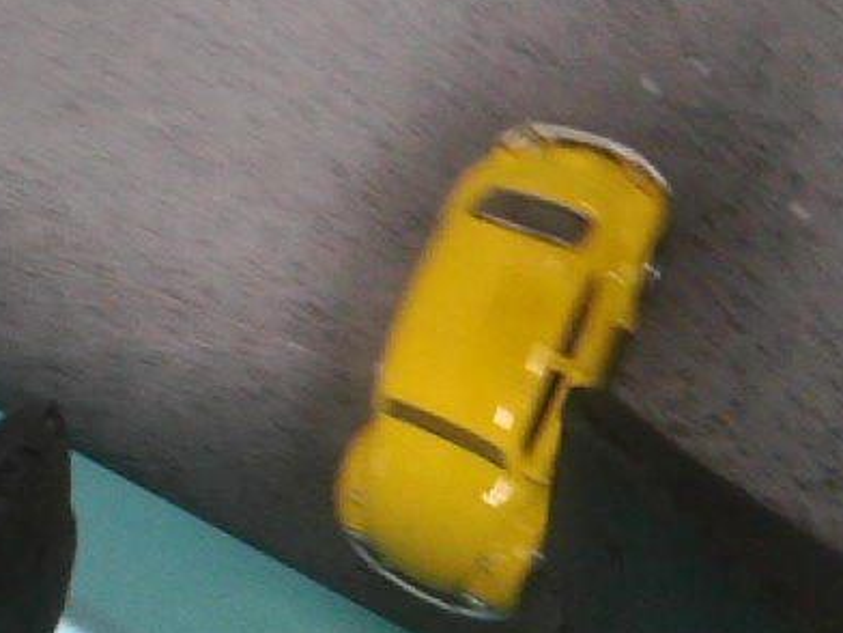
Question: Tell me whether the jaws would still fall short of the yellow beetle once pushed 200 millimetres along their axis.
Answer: no

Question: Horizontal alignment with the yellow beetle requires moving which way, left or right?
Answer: right

